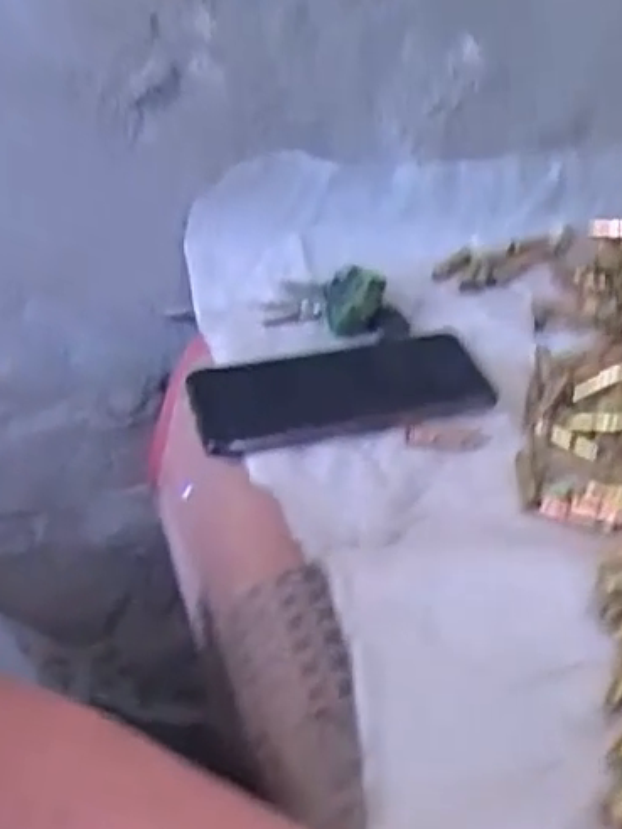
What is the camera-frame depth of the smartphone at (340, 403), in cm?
56.9
